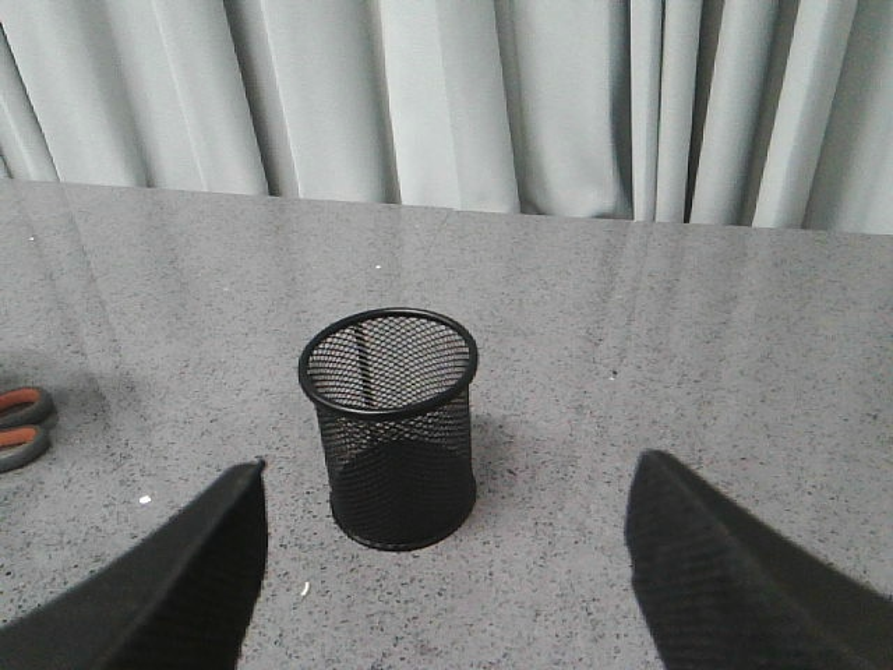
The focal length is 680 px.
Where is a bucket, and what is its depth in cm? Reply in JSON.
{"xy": [391, 426], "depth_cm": 30.9}
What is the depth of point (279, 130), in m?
0.725
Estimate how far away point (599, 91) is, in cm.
64.7
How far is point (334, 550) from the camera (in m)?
0.358
